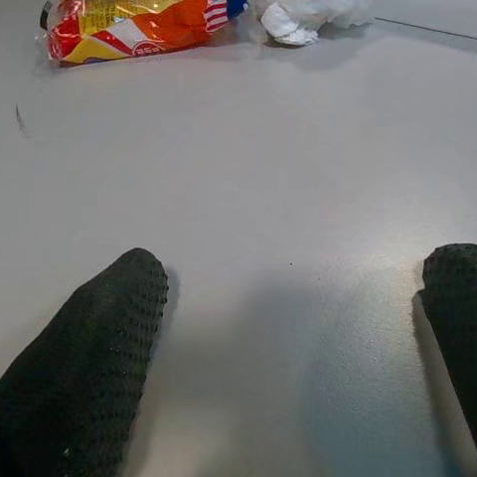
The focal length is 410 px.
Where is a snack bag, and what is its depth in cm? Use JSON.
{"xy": [127, 26], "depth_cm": 21.7}
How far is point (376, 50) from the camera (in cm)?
19.7
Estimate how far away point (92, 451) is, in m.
0.064
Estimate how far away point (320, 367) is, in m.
0.094
